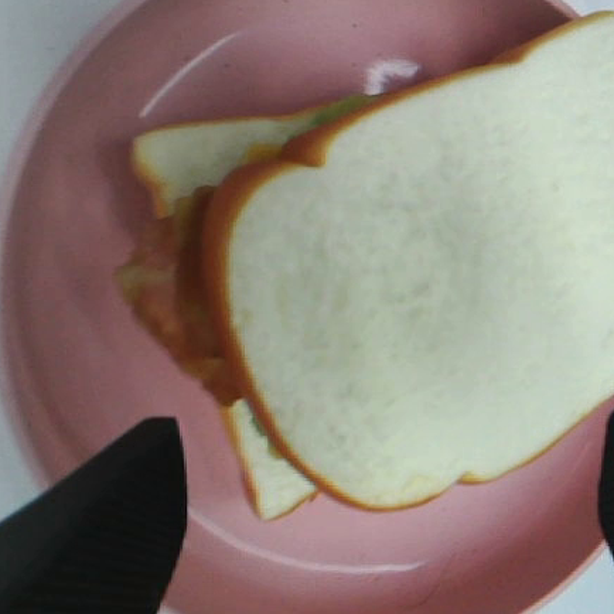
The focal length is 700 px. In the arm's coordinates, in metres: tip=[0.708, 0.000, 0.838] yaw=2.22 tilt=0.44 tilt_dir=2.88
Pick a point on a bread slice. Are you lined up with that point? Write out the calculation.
Bread slice: at (433, 296)
Where the gripper would land: (319, 396)
Gap right in the picture ≈ 0.029 m
Gap up in the picture ≈ 0.023 m
Picture right, in the arm's axes = (cos(yaw), sin(yaw)) = (cos(2.22), sin(2.22)) = (-0.605, 0.797)
Picture up, in the arm's axes = (-sin(yaw), cos(yaw)) = (-0.797, -0.605)
Move = gap right * picture right + gap up * picture up = 0.029 * (-0.605, 0.797) + 0.023 * (-0.797, -0.605) = (-0.036, 0.009) m
New position = tip + move = (0.708, 0.000) + (-0.036, 0.009) = (0.672, 0.009) m
Length of the move = sqrt((-0.036)^2 + 0.009^2) = 0.037 m
Lined up (within 0.02 m)? 0.037 >= 0.02, so no
